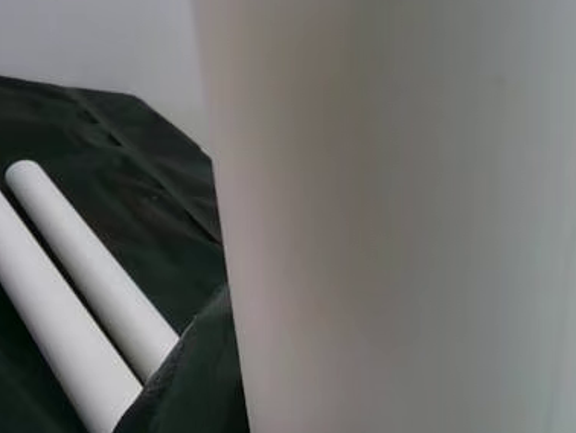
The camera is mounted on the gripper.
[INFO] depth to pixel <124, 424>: 2.5in
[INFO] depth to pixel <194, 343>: 2.8in
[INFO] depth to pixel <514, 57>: 2.1in
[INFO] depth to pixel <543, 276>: 2.4in
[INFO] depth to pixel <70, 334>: 13.9in
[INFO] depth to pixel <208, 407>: 2.4in
